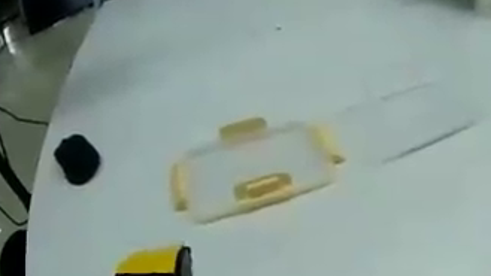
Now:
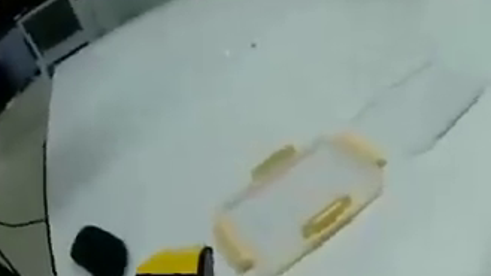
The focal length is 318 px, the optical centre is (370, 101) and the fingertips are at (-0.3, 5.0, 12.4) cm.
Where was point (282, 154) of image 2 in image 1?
[253, 123]
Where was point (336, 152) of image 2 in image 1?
[305, 139]
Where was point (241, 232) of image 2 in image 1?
[190, 178]
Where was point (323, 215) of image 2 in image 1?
[256, 184]
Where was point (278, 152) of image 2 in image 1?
[249, 120]
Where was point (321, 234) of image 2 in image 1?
[255, 202]
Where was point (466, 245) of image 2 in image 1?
[389, 256]
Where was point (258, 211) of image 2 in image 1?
[213, 165]
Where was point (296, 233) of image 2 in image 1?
[230, 192]
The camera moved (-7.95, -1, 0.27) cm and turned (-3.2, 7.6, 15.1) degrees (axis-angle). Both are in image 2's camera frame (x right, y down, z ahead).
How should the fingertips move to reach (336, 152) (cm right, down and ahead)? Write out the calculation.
Match in image 1: (305, 139)
Lens distortion: small
Without the rotation = (305, 139) rotated by (3.2, -7.6, -15.1) degrees = (271, 144)
Disparity in x = 271 − 336 = -65 px
Pixels from centre = 271 − 370 = -99 px
Depth = (focal length × move right − pixels from centre × move ahead) ÷ disparity = (318 × (-7.95) − (-99) × 0.27) ÷ (-65) = (-2528.1 − (-26.73)) ÷ (-65) = -2501.37 ÷ (-65) = 38.5 cm
Right of the camera ≈ -4.2 cm
Down from the camera ≈ 6.3 cm
From the fingertips = (right, down, depth) − fingertips = (-4.2, 6.3, 38.5) − (-0.3, 5.0, 12.4) = (-3.9, 1.3, 26.1) cm
Would closing now pinch that exact spot? no
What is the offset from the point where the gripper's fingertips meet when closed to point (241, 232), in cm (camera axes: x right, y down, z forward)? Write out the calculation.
Match in image 1: (190, 178)
Lens distortion: too large to triangulate
Estimated depth ≈ 29.6 cm
Right of the camera ≈ -13.7 cm
Down from the camera ≈ 13.9 cm
From the fingertips = (right, down, depth) − fingertips = (-13.7, 13.9, 29.6) − (-0.3, 5.0, 12.4) = (-13.4, 8.9, 17.2) cm
Would closing now pinch that exact spot? no
